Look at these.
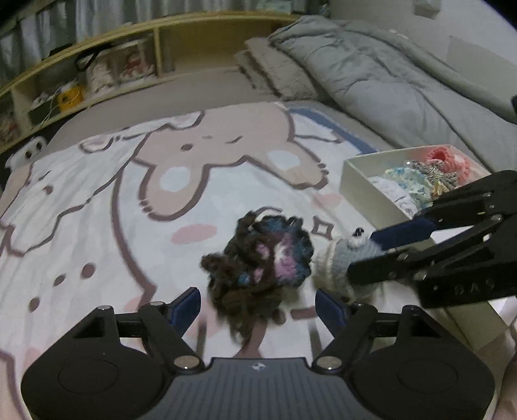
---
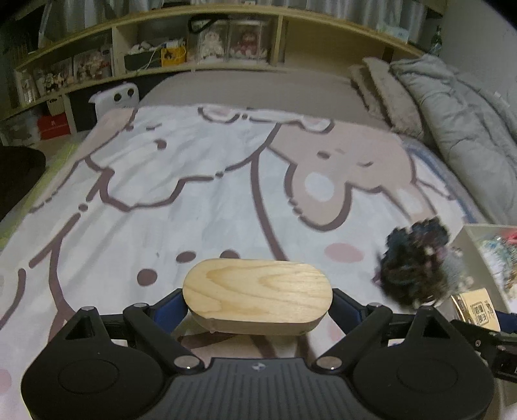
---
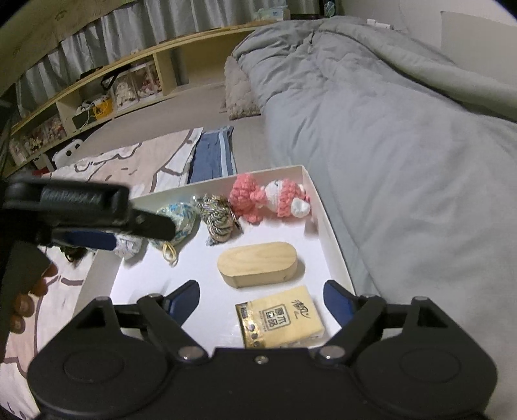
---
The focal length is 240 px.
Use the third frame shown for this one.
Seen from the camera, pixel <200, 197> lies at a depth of 36.5 cm.
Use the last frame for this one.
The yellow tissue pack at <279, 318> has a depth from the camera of 21.0 cm.
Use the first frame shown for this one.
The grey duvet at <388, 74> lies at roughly 50.9 cm from the camera.
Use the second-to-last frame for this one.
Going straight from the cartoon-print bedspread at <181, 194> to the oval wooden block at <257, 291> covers 19.9 cm.
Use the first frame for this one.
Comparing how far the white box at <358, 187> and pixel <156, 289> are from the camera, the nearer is pixel <156, 289>.
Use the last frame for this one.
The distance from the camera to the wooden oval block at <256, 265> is 26.4 cm.
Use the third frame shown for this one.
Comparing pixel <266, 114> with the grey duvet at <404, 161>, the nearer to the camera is the grey duvet at <404, 161>.
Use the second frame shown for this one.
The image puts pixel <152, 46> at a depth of 78.6 cm.
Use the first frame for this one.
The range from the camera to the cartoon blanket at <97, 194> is 29.7 cm.
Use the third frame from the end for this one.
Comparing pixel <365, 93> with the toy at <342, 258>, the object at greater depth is pixel <365, 93>.
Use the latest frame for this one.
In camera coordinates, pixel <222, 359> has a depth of 5.3 cm.
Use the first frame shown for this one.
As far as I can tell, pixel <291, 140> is 39.6 cm from the camera.
